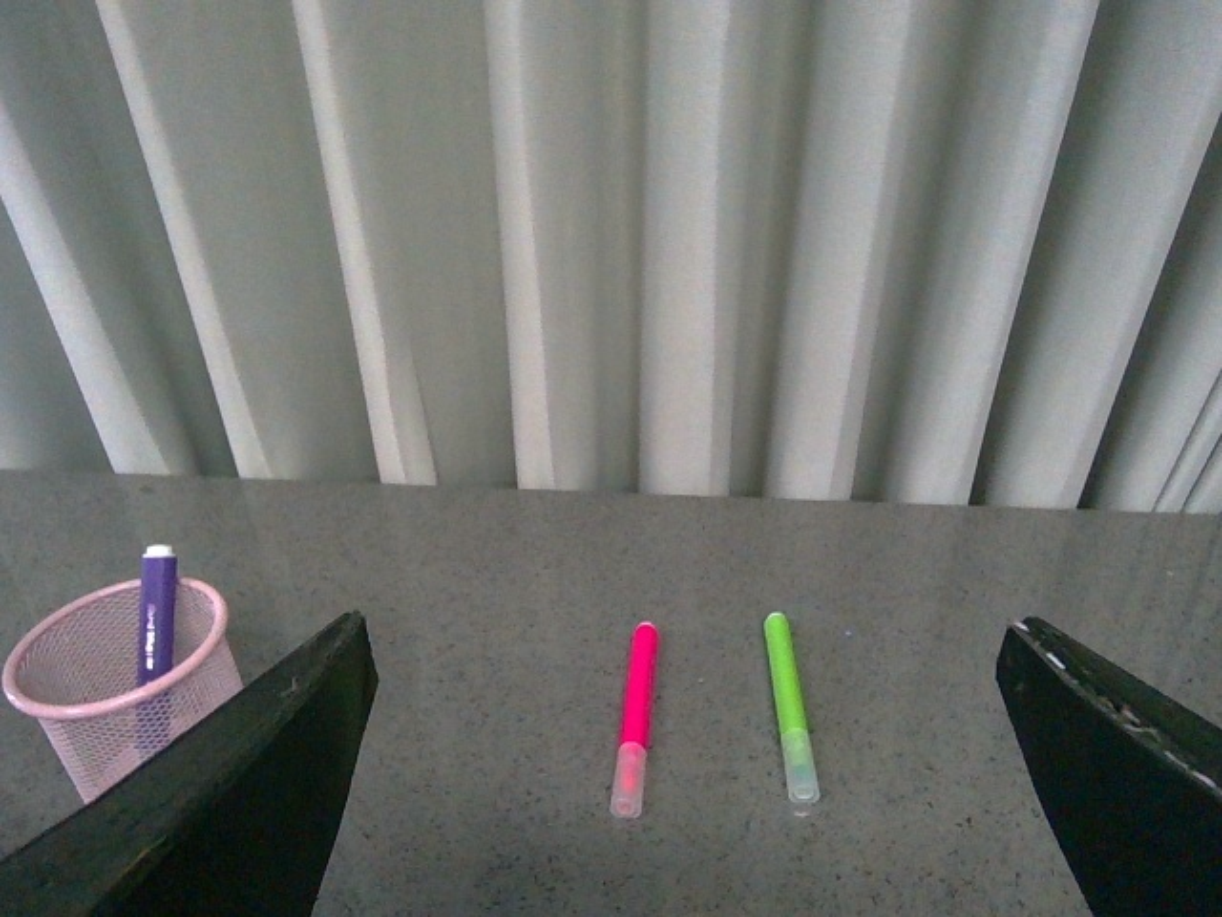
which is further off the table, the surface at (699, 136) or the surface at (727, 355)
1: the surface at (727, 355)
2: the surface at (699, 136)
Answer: 2: the surface at (699, 136)
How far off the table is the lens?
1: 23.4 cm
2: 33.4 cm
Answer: 2: 33.4 cm
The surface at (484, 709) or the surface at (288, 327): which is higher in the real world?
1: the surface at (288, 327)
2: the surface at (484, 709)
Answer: 1: the surface at (288, 327)
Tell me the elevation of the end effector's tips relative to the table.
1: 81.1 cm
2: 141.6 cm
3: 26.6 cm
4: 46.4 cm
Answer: 3: 26.6 cm
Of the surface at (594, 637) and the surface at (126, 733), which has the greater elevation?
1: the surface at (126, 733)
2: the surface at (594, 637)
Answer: 1: the surface at (126, 733)
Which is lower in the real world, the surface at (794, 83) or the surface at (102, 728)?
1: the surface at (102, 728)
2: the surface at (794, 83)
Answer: 1: the surface at (102, 728)
